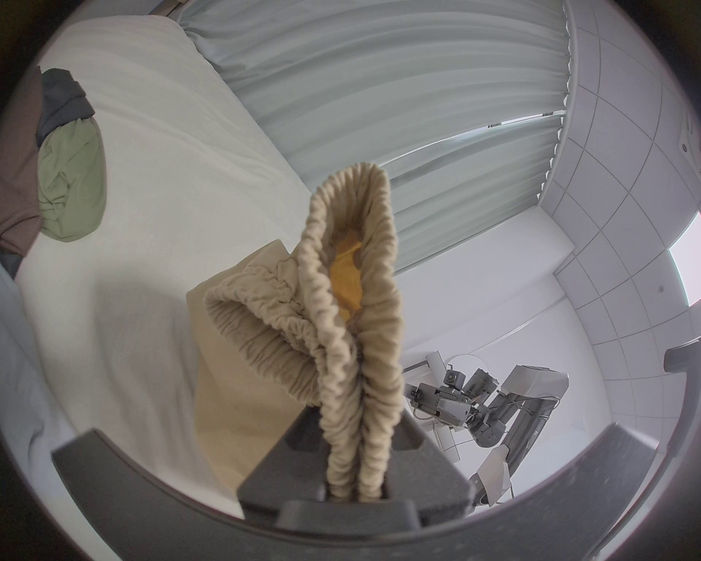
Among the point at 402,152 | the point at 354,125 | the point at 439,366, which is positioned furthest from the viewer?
the point at 439,366

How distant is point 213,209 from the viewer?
285 mm

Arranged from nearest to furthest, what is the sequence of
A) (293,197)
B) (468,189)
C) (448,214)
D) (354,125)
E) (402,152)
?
(293,197) → (354,125) → (402,152) → (468,189) → (448,214)

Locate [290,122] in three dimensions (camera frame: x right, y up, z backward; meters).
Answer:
(-0.317, 0.831, -0.789)

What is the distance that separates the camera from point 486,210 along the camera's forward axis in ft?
5.60

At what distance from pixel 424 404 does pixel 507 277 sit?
2.55 meters

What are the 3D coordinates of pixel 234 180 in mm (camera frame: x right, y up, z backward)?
(-277, 242, -378)

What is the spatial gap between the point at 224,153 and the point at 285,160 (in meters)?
0.65

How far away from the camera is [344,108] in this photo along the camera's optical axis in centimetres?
78.4

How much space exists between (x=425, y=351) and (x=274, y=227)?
2379mm

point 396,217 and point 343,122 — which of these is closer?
point 343,122

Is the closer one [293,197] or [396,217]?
[293,197]

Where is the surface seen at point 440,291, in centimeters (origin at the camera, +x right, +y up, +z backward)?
(110.2, -13.0, -216.9)

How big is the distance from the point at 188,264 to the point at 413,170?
1.41 m

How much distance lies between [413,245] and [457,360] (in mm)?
1649

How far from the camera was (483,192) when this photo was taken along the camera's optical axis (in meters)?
1.48

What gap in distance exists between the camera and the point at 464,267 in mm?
2113

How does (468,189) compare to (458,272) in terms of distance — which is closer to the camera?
(468,189)

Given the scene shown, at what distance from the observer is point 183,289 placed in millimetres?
187

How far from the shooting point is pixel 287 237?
53.6 centimetres

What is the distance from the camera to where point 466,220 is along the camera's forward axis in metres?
1.78

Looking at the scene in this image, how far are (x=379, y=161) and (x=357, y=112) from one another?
33.6 cm

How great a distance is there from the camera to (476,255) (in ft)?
6.82
